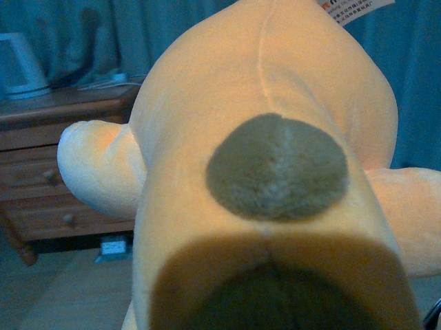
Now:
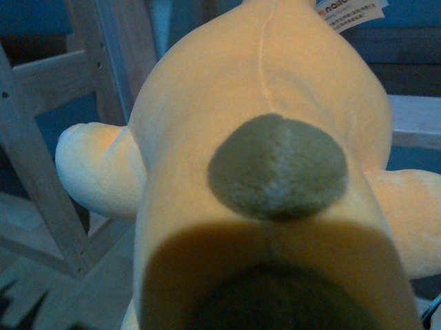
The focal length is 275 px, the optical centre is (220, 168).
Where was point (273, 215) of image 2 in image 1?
moved
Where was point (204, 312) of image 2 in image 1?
moved
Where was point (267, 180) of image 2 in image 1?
moved
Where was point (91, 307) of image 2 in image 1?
out of view
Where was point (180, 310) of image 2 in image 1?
moved
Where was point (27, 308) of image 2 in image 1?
out of view
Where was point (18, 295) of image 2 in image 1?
out of view
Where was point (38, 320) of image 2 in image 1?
out of view
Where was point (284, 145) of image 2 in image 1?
moved
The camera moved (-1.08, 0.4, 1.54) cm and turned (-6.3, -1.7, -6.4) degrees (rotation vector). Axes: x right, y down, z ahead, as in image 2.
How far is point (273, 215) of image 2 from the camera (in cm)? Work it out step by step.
Same point in image 1: it moved, so can't triangulate
Estimated depth ~ 7.3 cm
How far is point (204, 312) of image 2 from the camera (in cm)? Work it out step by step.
Same point in image 1: it moved, so can't triangulate
Estimated depth ~ 7.6 cm
